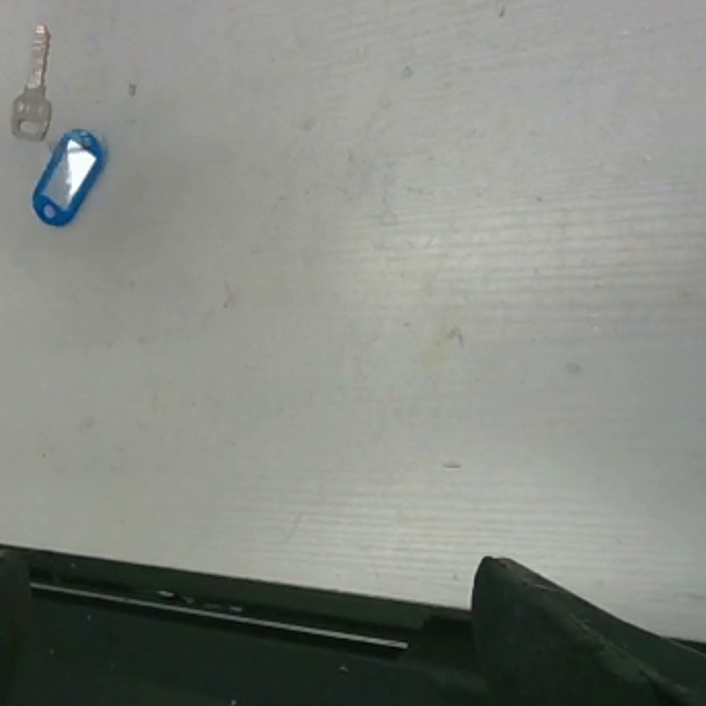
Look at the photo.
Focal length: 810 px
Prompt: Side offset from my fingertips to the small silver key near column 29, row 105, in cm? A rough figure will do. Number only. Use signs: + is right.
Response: -11

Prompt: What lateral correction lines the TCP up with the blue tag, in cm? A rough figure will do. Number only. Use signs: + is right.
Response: -9

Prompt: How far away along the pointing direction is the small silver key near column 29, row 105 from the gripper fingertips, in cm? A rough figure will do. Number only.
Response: 31

